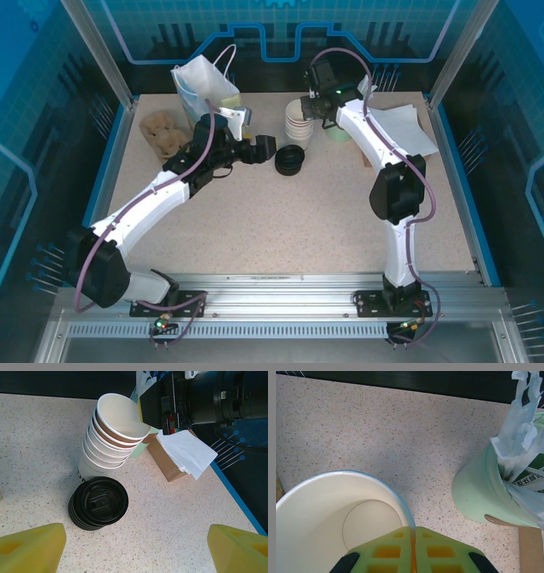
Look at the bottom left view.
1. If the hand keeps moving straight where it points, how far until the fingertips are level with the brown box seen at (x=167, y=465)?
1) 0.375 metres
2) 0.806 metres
1
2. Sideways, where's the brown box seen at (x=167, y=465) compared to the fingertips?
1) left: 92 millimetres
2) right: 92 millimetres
2
